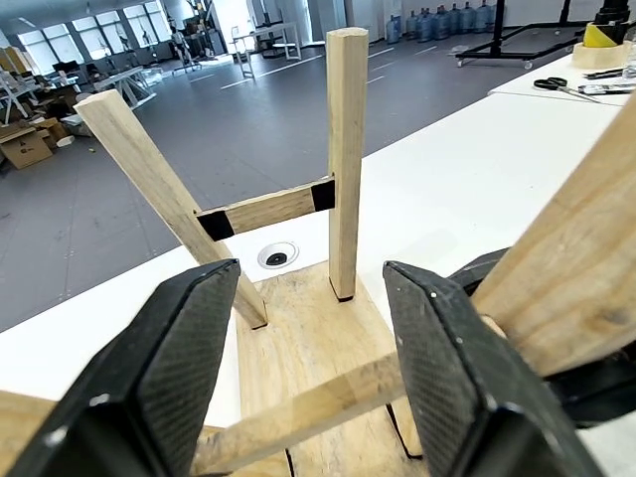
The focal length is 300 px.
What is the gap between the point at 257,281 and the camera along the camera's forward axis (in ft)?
1.256

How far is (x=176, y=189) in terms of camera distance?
8.15 inches

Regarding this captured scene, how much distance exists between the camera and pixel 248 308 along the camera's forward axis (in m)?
0.287

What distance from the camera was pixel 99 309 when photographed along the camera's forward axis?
0.399m

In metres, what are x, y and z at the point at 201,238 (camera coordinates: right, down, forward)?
(-0.089, -0.012, 0.227)

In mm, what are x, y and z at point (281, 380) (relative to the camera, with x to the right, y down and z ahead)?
(-32, 107, 256)

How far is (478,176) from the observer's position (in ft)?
1.596

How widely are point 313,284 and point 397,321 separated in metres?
0.270

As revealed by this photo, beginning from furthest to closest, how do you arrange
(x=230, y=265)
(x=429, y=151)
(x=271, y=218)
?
1. (x=429, y=151)
2. (x=271, y=218)
3. (x=230, y=265)

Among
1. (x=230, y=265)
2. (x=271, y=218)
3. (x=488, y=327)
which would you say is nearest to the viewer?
(x=488, y=327)

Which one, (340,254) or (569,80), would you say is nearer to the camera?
(340,254)

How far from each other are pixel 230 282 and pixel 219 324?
15 millimetres

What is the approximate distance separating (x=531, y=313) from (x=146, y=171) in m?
0.211

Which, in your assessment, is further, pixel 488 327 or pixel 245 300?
pixel 245 300

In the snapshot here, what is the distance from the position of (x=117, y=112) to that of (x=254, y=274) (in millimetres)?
252

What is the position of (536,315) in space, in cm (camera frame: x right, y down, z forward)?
(5.9, 1.7, 8.3)

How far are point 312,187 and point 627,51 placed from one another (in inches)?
38.98

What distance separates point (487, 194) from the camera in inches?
17.59

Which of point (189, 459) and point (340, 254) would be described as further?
point (340, 254)

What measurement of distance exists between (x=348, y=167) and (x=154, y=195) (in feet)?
0.441

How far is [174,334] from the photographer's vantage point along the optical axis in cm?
6.2

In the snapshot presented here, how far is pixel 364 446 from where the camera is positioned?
0.203m

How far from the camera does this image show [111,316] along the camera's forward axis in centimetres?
38.6
